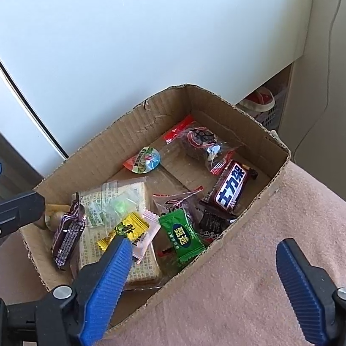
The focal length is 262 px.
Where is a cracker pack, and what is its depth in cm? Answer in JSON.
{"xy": [120, 203], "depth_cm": 25.1}
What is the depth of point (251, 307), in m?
0.232
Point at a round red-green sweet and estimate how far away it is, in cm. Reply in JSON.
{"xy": [142, 159], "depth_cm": 30.5}
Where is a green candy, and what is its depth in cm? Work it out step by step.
Position in the image: (181, 237)
Edges: (169, 241), (193, 229)
Apparent span = √((193 − 169)² + (241 − 229)²) = 27 px
Actual span ≈ 2.4 cm
Depth = focal length × actual span ÷ apparent span = 262 × 2.4 ÷ 27 = 23.3 cm
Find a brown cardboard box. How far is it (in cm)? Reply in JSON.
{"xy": [264, 143], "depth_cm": 27.0}
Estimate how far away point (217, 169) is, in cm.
28.4
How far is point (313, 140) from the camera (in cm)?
75.5
